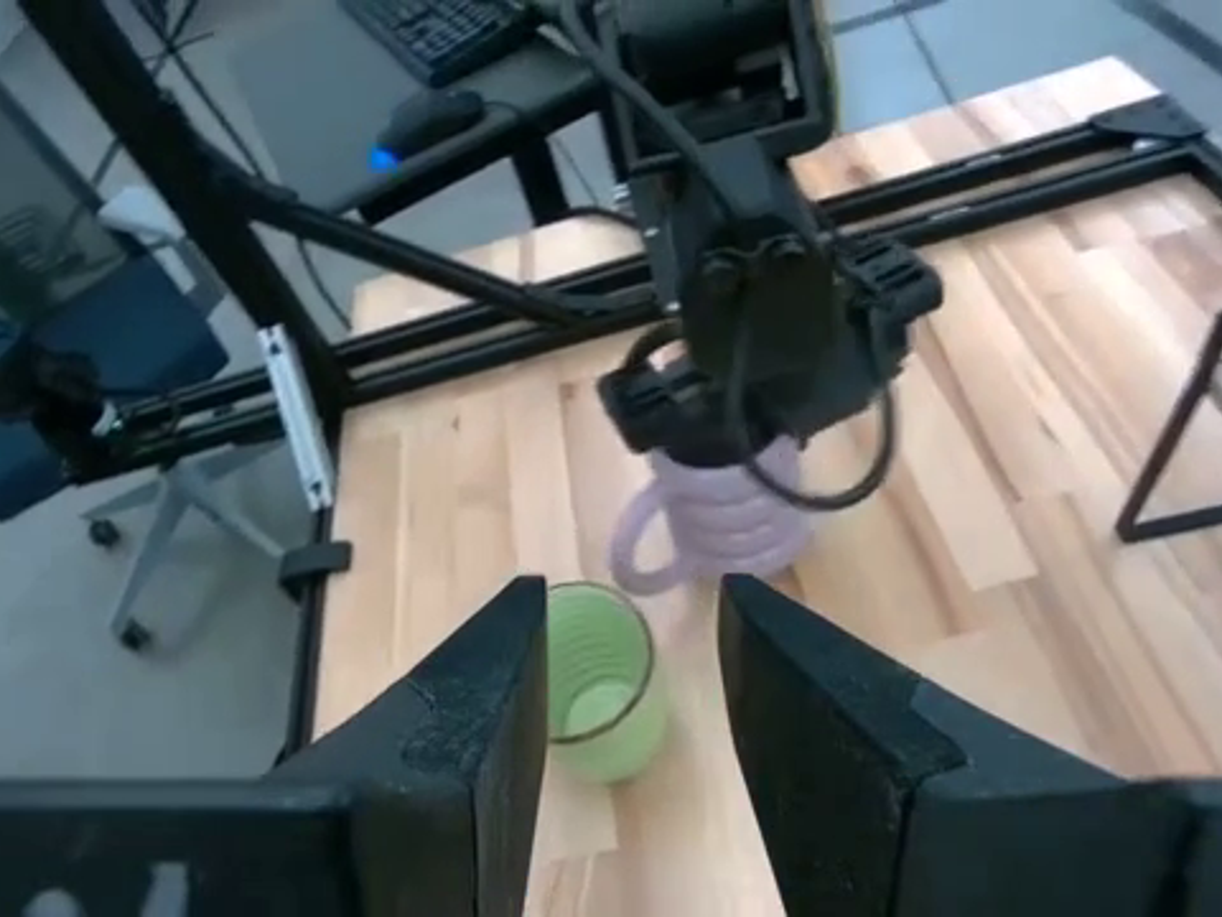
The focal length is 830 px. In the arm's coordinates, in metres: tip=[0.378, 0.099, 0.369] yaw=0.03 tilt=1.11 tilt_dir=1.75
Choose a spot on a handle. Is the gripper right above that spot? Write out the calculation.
Handle: at (653, 584)
Going straight down, the gripper lands: below the picture
Offset right in the picture ≈ -0.057 m
Offset up in the picture ≈ 0.232 m
Picture right, in the arm's axes = (cos(yaw), sin(yaw)) = (cos(0.03), sin(0.03)) = (1.000, 0.030)
Picture up, in the arm's axes = (-sin(yaw), cos(yaw)) = (-0.030, 1.000)
Move = offset right · picture right + offset up · picture up = -0.057 · (1.000, 0.030) + 0.232 · (-0.030, 1.000) = (-0.064, 0.230) m
Goal = tip + move = (0.378, 0.099) + (-0.064, 0.230) = (0.314, 0.329) m
Distance to move = √((-0.064)² + 0.230²) = 0.239 m
Lined up (within 0.02 m)? 0.239 ≥ 0.02, so no
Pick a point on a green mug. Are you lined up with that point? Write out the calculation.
Green mug: at (589, 747)
Going straight down, the gripper lands: below the picture
Offset right in the picture ≈ -0.083 m
Offset up in the picture ≈ 0.103 m
Picture right, in the arm's axes = (cos(yaw), sin(yaw)) = (cos(0.03), sin(0.03)) = (1.000, 0.030)
Picture up, in the arm's axes = (-sin(yaw), cos(yaw)) = (-0.030, 1.000)
Move = offset right · picture right + offset up · picture up = -0.083 · (1.000, 0.030) + 0.103 · (-0.030, 1.000) = (-0.086, 0.101) m
Goal = tip + move = (0.378, 0.099) + (-0.086, 0.101) = (0.292, 0.200) m
Distance to move = √((-0.086)² + 0.101²) = 0.133 m
Lined up (within 0.02 m)? 0.133 ≥ 0.02, so no
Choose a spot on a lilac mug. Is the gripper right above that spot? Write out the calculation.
Lilac mug: at (737, 526)
Going straight down, the gripper lands: below the picture
Offset right in the picture ≈ 0.004 m
Offset up in the picture ≈ 0.221 m
Picture right, in the arm's axes = (cos(yaw), sin(yaw)) = (cos(0.03), sin(0.03)) = (1.000, 0.030)
Picture up, in the arm's axes = (-sin(yaw), cos(yaw)) = (-0.030, 1.000)
Move = offset right · picture right + offset up · picture up = 0.004 · (1.000, 0.030) + 0.221 · (-0.030, 1.000) = (-0.003, 0.221) m
Goal = tip + move = (0.378, 0.099) + (-0.003, 0.221) = (0.375, 0.320) m
Distance to move = √((-0.003)² + 0.221²) = 0.221 m
Lined up (within 0.02 m)? 0.221 ≥ 0.02, so no
